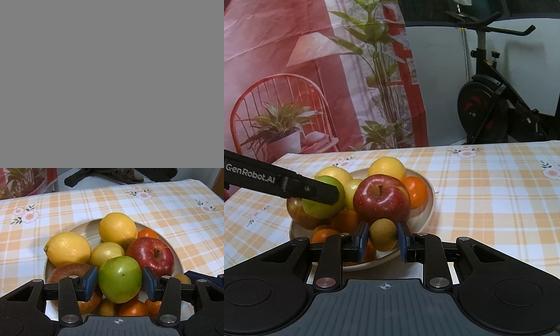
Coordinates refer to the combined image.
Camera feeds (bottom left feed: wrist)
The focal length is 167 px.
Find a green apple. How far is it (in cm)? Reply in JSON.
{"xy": [120, 280], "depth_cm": 13.9}
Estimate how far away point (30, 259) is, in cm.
23.6
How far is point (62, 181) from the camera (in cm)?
128.2
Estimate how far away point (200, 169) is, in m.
1.164
